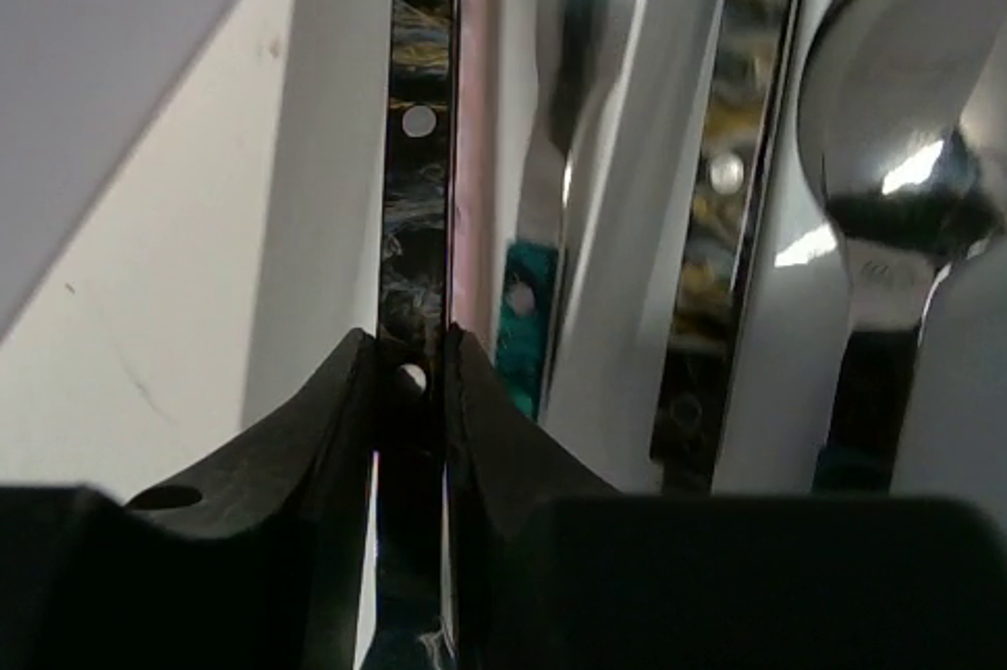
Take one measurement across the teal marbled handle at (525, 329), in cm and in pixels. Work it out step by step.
Real size ≈ 1.1 cm
Edges: (499, 326), (548, 333)
Size in pixels = √((548 − 499)² + (333 − 326)²) = 49 px
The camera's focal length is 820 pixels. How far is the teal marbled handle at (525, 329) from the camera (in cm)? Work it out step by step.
Distance = focal length × real size / size in pixels = 820 × 1.1 / 49 = 18.4 cm
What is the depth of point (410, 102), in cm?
13.4
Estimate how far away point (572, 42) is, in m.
0.173
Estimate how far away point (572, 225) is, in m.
0.173
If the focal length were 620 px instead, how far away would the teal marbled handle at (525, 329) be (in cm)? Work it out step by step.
Distance = focal length × real size / size in pixels = 620 × 1.1 / 49 = 13.9 cm
